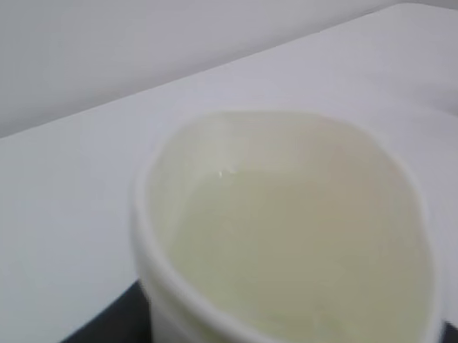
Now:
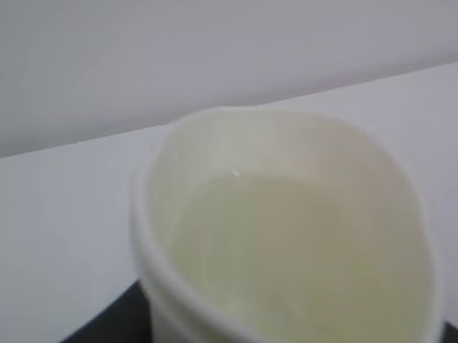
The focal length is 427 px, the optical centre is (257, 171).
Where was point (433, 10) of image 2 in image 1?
[196, 16]
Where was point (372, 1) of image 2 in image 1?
[129, 10]
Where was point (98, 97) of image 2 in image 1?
out of view
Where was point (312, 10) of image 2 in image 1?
[62, 23]
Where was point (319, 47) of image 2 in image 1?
[83, 61]
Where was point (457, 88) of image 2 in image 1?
[230, 88]
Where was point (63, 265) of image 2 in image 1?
out of view
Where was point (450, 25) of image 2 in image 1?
[217, 29]
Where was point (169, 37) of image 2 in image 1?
out of view
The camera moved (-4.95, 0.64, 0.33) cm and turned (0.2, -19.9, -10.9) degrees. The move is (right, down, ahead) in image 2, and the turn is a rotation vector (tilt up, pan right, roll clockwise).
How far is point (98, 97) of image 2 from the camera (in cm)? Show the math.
Same point in image 1: out of view, so can't triangulate
Estimated depth: about 33.0 cm
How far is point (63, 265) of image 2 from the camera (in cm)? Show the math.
Same point in image 1: out of view, so can't triangulate
Estimated depth: about 21.3 cm
